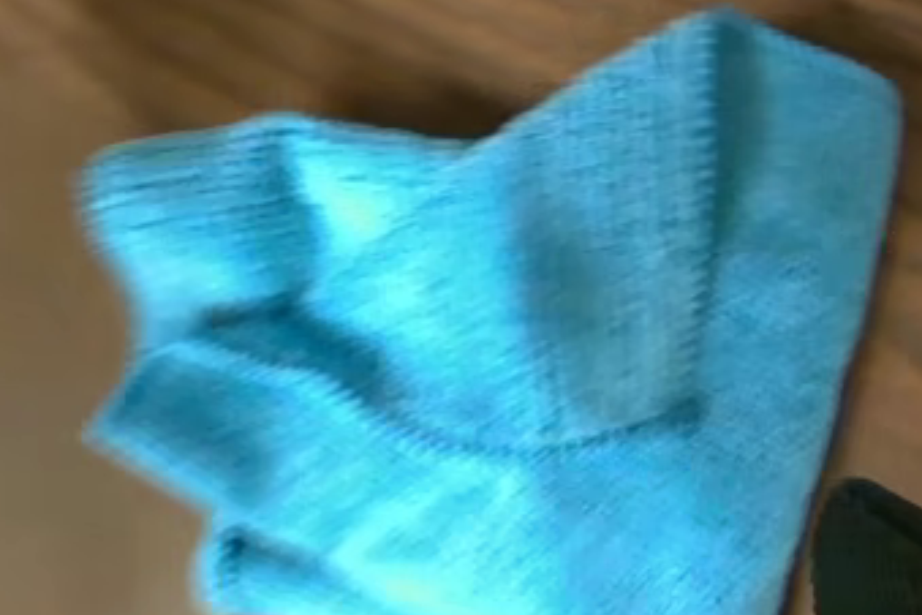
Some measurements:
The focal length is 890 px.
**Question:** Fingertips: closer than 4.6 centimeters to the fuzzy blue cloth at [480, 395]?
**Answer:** no

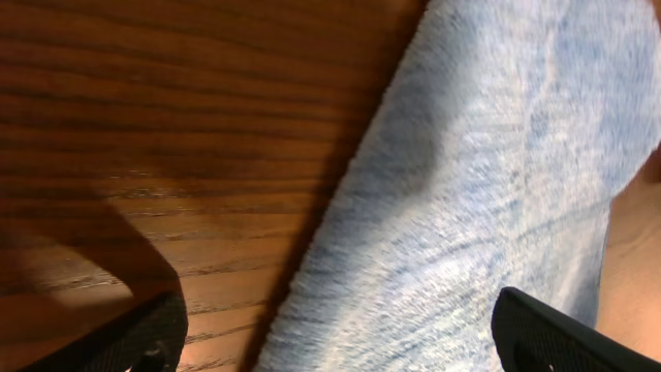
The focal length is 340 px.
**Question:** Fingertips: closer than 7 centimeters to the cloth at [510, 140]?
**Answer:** no

